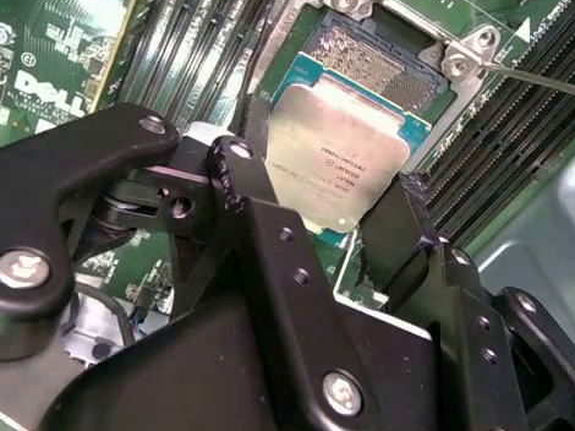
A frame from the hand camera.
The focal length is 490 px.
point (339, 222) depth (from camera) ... 0.16 m
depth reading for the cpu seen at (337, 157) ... 0.14 m
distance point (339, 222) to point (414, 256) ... 0.04 m
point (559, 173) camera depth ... 0.20 m
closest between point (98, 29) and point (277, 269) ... Point (277, 269)
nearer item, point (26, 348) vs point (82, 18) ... Point (26, 348)
